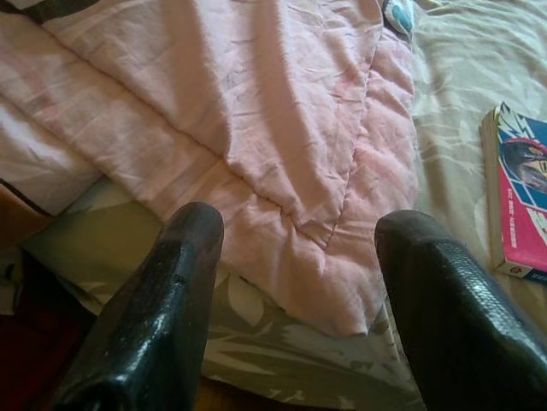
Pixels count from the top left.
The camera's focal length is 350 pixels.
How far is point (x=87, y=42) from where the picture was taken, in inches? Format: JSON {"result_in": 8.7}
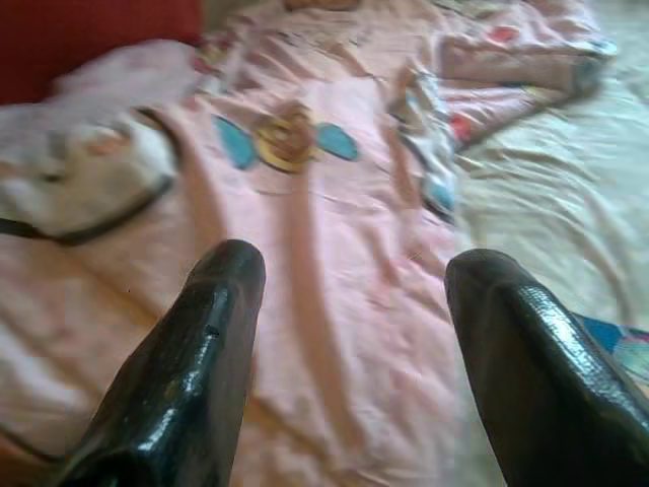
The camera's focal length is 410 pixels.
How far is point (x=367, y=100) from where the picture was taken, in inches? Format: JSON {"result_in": 18.4}
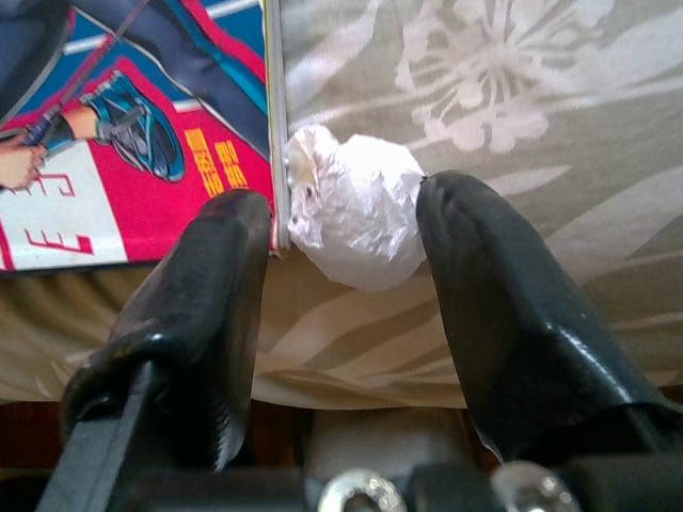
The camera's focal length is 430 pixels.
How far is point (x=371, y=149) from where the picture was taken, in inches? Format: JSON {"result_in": 4.5}
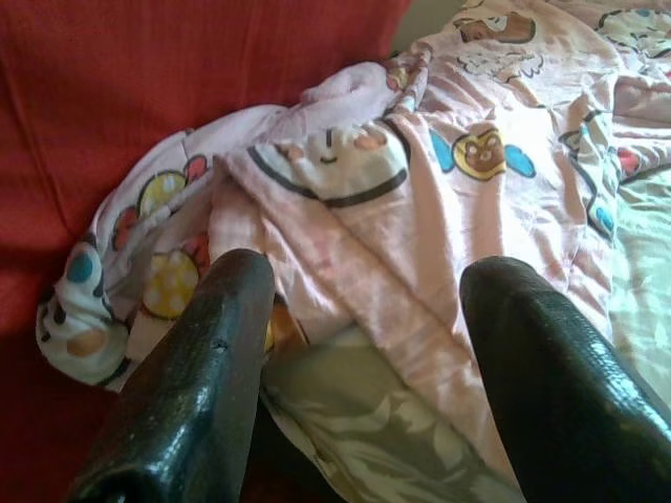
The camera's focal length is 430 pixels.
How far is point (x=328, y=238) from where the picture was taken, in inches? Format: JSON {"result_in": 15.0}
